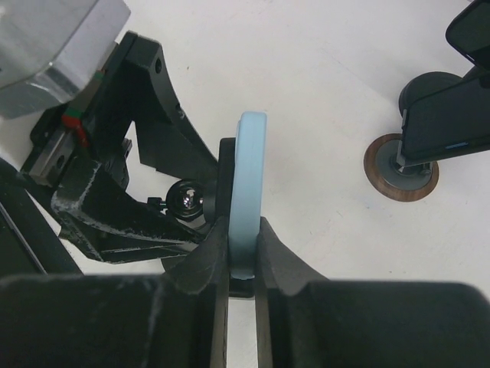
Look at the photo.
- lateral offset of the phone @ 250,169 from the gripper fingers, in cm?
- Right by 0.3 centimeters.
- What's the range from the camera to the phone @ 250,169?
A: 37.6 centimeters
B: 21.4 centimeters
C: 6.9 centimeters
D: 12.1 centimeters
- D
